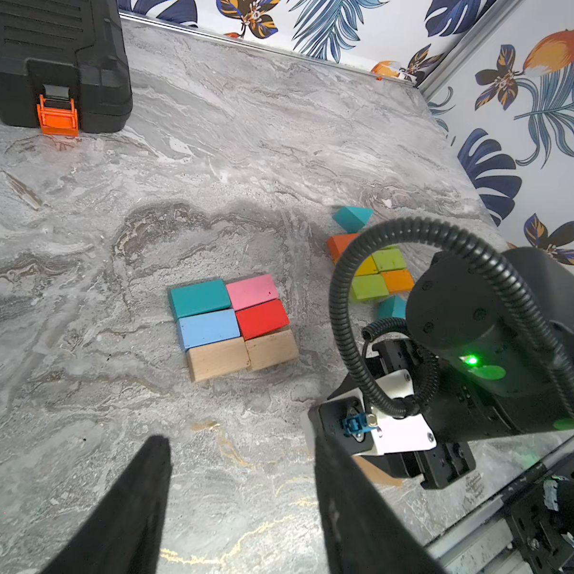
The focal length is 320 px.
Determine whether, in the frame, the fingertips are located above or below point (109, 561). Above
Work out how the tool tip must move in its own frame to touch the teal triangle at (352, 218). Right: 15.6 cm, down: 5.7 cm and forward: 38.4 cm
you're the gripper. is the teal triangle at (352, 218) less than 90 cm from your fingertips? Yes
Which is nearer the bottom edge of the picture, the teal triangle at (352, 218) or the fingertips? The fingertips
